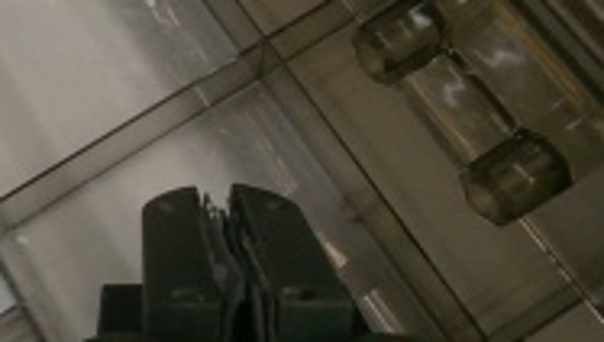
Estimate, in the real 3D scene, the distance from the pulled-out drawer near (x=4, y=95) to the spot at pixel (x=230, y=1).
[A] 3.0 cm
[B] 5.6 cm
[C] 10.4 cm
[B]
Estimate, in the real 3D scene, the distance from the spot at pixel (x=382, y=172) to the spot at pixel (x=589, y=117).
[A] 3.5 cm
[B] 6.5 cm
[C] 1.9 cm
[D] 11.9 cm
[B]
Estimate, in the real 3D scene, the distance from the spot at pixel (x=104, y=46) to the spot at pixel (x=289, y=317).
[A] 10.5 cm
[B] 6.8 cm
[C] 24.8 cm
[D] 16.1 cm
[A]
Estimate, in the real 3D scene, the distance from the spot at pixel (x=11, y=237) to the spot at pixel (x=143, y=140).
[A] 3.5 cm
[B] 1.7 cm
[A]
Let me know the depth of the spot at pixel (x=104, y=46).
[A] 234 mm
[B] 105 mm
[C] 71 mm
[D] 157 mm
[D]
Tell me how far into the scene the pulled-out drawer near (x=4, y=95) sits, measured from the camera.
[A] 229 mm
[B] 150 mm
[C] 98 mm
[B]
